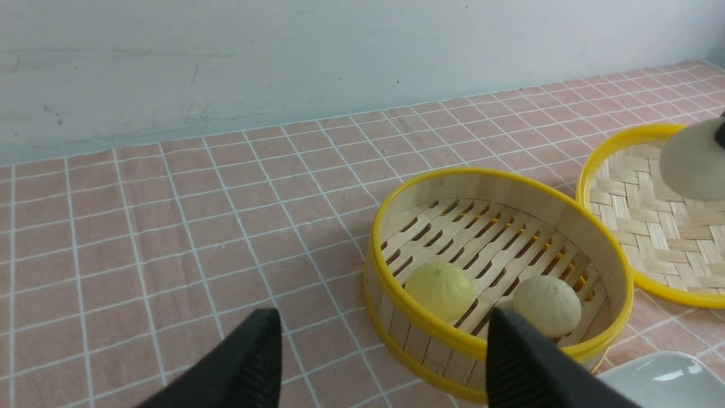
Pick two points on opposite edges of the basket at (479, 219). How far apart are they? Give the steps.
Real size: about 21.8 cm
Edge pixels: (369, 314), (614, 239)
Size in the image = sqrt((614 - 369)^2 + (314 - 239)^2) = 256 px
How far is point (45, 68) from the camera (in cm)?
52.4
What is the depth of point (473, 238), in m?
0.470
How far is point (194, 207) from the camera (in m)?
0.493
